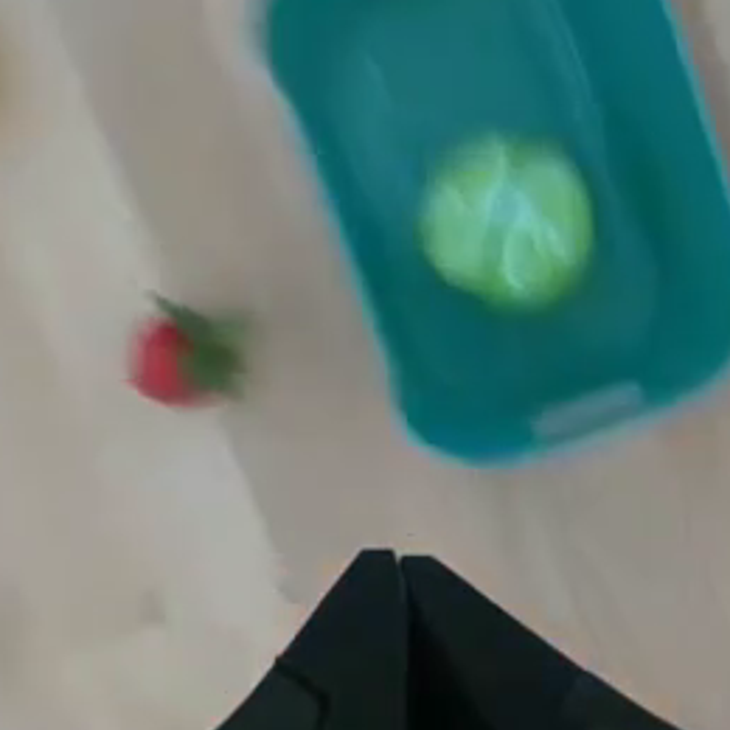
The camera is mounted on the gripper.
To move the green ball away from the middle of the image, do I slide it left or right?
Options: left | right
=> right
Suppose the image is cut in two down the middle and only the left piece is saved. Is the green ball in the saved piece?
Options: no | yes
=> no
